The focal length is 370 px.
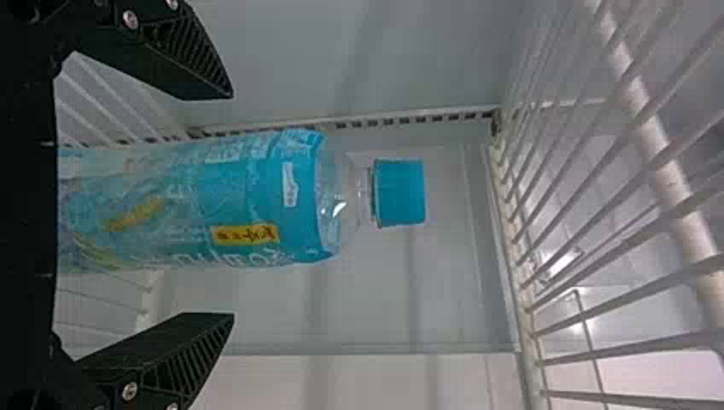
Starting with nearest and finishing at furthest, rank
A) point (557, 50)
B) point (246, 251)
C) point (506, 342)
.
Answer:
point (246, 251) → point (557, 50) → point (506, 342)

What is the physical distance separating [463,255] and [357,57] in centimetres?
17.7

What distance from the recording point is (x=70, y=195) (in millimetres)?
158

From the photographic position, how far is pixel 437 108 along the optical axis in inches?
12.32

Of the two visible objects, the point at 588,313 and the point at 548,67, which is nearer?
the point at 588,313

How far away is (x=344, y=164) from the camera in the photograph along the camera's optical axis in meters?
0.170

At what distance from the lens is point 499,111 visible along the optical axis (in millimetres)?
305

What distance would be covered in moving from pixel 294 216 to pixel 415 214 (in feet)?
0.170

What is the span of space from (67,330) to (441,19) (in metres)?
0.299

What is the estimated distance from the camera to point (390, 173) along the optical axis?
0.161m

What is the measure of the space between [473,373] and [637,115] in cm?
19.7

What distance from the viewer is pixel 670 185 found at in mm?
113

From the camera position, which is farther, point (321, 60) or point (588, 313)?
point (321, 60)

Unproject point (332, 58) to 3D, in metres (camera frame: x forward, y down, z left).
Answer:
(0.267, -0.104, 0.026)

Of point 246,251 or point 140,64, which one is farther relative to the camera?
point 246,251

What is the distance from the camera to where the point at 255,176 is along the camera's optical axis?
148 millimetres

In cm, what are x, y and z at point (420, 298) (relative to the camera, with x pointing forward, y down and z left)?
(29.9, 7.7, -4.3)

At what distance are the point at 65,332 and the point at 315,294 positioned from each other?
16.3 cm

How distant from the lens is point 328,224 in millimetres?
160

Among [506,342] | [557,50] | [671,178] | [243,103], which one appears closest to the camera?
[671,178]

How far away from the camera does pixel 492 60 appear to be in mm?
268

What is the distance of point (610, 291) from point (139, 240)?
304 mm

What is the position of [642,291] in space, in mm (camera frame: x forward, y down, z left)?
(126, 30, -94)
